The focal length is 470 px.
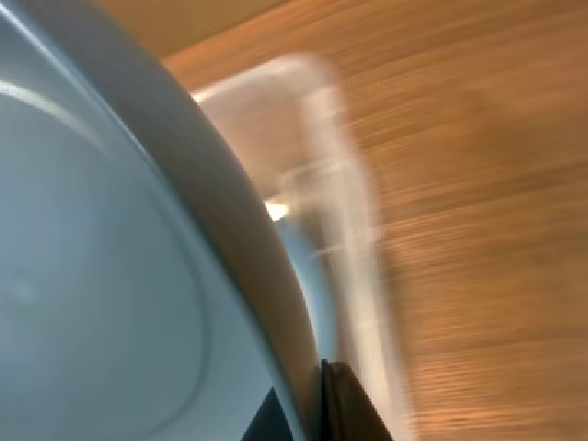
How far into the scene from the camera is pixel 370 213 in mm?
359

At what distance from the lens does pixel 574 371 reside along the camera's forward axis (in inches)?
11.35

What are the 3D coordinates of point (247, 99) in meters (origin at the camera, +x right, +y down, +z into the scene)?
(-0.041, -0.111, 0.431)

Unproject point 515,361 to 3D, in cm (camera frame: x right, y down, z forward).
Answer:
(14.9, 9.4, 30.4)

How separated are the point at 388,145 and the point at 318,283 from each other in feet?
0.404

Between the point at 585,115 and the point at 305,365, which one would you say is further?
the point at 585,115

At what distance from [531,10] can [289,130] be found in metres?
0.212

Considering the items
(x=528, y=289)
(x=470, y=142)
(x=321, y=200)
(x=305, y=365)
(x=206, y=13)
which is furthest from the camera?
(x=206, y=13)

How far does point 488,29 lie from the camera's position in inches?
13.77

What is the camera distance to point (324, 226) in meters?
0.375

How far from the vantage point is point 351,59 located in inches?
15.54

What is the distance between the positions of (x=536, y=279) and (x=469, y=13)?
213 mm

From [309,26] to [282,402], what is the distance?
0.402 metres

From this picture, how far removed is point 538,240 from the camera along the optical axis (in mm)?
310

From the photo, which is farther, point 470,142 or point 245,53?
point 245,53

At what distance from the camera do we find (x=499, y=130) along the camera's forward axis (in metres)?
0.333

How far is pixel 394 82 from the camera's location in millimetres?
375

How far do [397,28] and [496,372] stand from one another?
0.919 feet

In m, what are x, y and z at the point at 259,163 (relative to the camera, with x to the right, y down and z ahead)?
(-0.029, -0.050, 0.410)

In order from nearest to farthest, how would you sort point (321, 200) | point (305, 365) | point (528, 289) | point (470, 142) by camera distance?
point (305, 365)
point (528, 289)
point (470, 142)
point (321, 200)

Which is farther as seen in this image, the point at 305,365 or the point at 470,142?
the point at 470,142

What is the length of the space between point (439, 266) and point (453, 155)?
84 millimetres

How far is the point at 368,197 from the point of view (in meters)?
0.363
